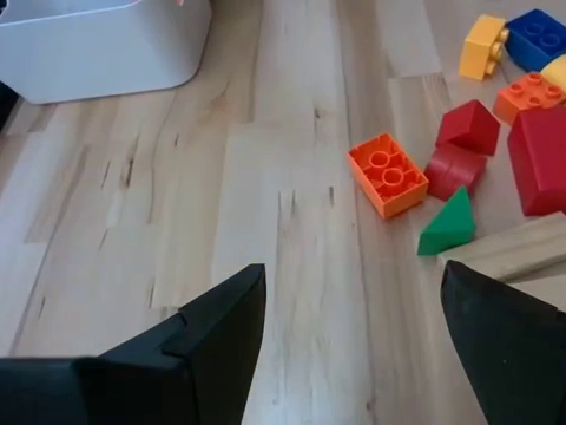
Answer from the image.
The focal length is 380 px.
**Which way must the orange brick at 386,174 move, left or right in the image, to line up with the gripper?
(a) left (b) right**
a

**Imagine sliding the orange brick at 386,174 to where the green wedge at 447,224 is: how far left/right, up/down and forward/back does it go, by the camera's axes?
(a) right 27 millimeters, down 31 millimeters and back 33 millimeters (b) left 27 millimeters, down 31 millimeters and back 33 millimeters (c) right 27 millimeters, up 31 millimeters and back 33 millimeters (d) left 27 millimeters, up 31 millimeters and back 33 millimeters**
a

